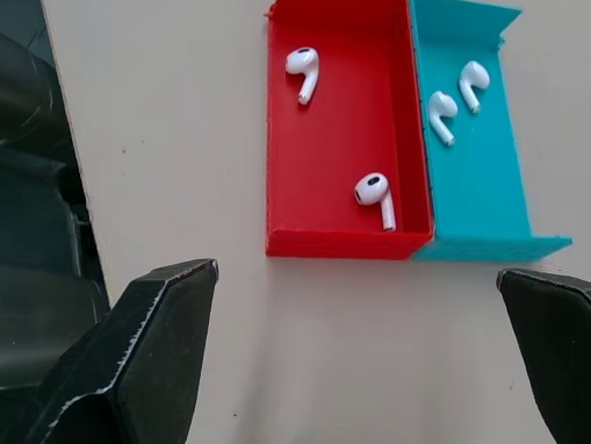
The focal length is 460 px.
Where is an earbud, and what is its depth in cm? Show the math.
Pixel: (303, 61)
Edge pixels: (302, 48), (302, 104)
Apparent span = 104 - 48 = 56 px
Physical span: about 3.0 cm
Depth = focal length * physical span / apparent span = 460 * 3.0 / 56 = 24.6 cm
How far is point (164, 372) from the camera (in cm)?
6.9
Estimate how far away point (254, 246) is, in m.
0.222
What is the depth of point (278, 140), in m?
0.242
